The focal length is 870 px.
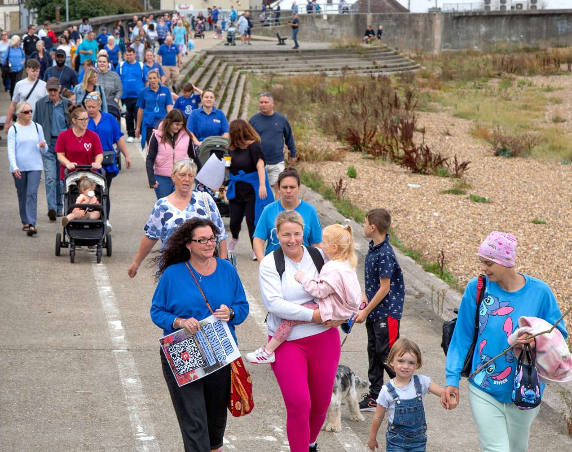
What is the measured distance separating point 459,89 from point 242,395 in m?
37.1

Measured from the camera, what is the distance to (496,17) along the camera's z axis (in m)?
69.6

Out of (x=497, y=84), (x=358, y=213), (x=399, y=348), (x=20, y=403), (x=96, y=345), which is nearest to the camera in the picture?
(x=399, y=348)

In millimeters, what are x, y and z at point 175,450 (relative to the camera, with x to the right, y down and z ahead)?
(-768, 1568, 6071)

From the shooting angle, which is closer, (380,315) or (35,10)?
(380,315)

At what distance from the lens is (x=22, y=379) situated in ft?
23.4

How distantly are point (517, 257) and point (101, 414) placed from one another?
8.42 m

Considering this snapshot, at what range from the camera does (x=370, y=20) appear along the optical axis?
213 feet

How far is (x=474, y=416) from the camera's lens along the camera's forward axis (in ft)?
16.6

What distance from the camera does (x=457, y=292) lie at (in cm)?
1020

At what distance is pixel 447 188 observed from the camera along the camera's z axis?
1851 centimetres

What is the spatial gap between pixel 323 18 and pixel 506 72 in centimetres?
2093

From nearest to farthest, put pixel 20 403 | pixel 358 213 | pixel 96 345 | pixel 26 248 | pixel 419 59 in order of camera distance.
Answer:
pixel 20 403
pixel 96 345
pixel 26 248
pixel 358 213
pixel 419 59

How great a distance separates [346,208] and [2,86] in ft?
53.5

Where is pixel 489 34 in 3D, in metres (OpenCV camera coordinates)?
(16.32, -15.35, 69.90)

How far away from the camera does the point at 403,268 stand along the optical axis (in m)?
11.2

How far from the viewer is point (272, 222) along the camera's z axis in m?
7.22

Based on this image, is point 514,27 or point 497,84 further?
point 514,27

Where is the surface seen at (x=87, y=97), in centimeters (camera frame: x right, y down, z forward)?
(-273, -176, 1197)

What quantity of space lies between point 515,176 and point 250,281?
11866 millimetres

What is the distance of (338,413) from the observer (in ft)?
21.5

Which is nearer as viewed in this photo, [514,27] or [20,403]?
[20,403]

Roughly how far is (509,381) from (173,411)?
2.86 m
